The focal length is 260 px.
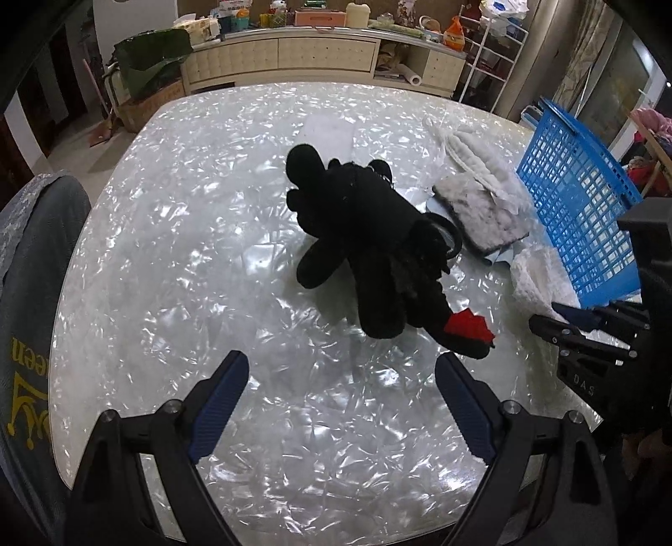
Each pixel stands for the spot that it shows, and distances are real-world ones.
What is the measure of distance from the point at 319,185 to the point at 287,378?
124 mm

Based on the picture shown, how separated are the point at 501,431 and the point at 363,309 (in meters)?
0.097

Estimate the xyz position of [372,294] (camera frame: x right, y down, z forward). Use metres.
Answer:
(0.018, 0.007, 0.141)

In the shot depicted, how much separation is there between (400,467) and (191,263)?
21.4 cm

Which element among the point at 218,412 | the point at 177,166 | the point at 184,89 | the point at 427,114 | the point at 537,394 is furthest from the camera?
the point at 184,89

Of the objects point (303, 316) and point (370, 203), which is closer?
point (370, 203)

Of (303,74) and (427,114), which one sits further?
(303,74)

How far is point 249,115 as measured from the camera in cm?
28.6

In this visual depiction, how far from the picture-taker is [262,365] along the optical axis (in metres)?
0.156

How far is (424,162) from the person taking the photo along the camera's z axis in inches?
10.61

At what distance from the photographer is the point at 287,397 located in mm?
148

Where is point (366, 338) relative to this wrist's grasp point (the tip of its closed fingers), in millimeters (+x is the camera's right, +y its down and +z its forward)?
(18, 4, 41)

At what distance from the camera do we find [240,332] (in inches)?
6.43

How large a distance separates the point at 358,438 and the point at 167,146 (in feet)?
1.250

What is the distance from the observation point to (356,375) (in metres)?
0.160

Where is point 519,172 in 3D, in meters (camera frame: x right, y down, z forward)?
(0.247, -0.150, 0.268)

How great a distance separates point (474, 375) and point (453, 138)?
289 mm

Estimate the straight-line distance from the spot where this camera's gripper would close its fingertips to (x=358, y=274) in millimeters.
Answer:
45

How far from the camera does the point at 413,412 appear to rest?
15.1 centimetres

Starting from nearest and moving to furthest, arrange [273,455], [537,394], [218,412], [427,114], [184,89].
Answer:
[218,412], [273,455], [537,394], [427,114], [184,89]

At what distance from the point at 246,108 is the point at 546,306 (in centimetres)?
42.9

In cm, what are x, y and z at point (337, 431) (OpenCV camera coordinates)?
(-0.2, 9.4, 14.2)

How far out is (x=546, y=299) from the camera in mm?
161

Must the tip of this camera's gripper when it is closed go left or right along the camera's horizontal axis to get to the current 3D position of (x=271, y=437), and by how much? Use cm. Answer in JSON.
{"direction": "left", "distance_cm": 4.3}

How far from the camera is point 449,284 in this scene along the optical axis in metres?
0.197

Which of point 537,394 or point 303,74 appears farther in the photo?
point 303,74

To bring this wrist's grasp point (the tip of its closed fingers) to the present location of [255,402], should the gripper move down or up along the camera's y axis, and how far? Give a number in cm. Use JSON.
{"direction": "down", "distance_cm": 4.2}
